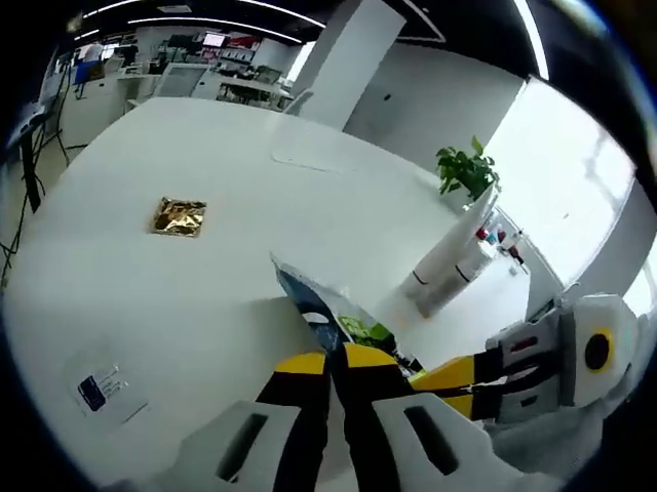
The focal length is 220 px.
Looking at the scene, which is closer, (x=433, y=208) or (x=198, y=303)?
(x=198, y=303)

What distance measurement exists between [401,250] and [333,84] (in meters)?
2.809

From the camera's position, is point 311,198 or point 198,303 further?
point 311,198

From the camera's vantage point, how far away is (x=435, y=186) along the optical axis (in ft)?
3.749

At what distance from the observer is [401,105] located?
2636mm

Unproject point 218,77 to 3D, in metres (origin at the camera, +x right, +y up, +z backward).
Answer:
(-1.143, 1.682, -1.448)

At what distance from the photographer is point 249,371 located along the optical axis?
0.448ft

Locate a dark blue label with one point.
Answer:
(92, 394)

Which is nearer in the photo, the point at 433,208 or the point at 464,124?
the point at 433,208

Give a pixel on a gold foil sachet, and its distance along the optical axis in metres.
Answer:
(180, 217), 0.202 metres

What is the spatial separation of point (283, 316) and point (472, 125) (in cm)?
292.5

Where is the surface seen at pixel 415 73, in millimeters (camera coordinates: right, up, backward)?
(1271, 2655, -2375)

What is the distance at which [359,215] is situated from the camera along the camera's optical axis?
393 mm

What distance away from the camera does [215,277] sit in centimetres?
18.1

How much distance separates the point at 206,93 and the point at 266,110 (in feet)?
4.534

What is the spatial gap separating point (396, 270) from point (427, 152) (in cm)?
274.9

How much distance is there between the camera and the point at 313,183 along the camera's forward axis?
1.334 ft

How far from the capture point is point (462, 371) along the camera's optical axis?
10.0 centimetres

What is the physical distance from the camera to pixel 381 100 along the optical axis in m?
2.882
